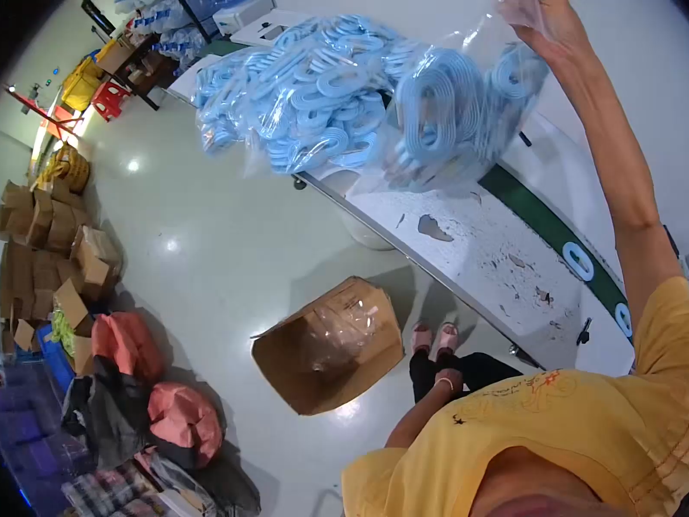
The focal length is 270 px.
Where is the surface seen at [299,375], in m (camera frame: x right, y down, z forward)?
(-0.206, 0.509, 1.078)

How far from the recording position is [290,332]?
49.96 inches

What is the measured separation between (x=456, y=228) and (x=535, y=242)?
0.19 metres

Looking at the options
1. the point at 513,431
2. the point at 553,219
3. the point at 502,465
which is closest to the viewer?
the point at 502,465

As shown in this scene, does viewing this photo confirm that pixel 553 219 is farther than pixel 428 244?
Yes

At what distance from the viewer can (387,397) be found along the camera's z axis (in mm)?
1236

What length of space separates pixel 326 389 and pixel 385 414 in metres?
0.48

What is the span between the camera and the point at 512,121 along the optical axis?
11.19 inches

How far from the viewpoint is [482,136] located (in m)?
0.27

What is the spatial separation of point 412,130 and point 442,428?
323mm

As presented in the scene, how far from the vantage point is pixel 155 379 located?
1.26m

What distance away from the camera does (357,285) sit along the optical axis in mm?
1323

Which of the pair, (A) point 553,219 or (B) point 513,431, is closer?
(B) point 513,431

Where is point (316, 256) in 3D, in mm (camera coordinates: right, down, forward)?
(-144, -9, 1381)

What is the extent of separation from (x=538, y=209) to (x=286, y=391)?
1129mm

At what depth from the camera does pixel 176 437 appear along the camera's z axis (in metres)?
0.98

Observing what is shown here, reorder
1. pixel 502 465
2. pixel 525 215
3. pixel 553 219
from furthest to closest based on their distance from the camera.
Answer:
pixel 525 215 > pixel 553 219 > pixel 502 465

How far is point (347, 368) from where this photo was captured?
1.17 meters

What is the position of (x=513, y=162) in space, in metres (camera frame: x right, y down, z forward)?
(0.393, -0.234, 0.507)

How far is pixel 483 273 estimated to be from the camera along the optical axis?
1.535 ft

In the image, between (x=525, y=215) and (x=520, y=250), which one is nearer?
(x=520, y=250)

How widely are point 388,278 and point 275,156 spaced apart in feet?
3.13

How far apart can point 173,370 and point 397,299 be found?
1482 millimetres
